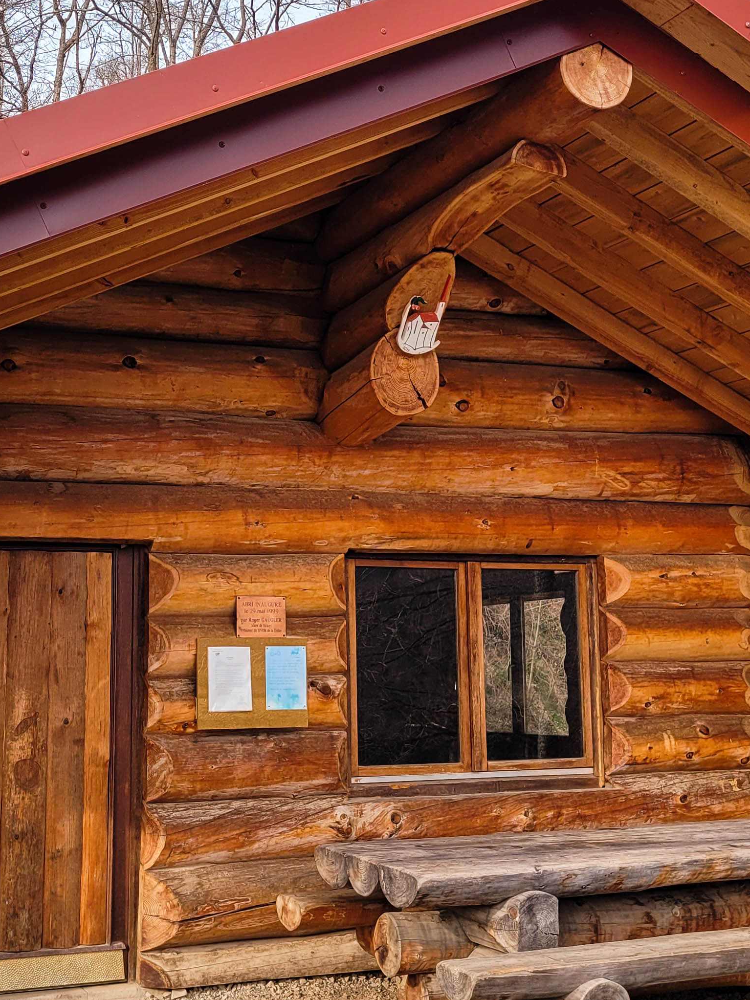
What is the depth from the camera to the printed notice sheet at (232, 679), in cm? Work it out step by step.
Edge pixels: (228, 646), (230, 712)
Actual size across the view ≈ 35.1 cm
Size in the image = sqrt((230 - 228)^2 + (712 - 646)^2) = 66 px
Focal length ≈ 1190 px
Distance from the camera = focal length * actual size / size in the image = 1190 * 35.1 / 66 = 632.9 cm
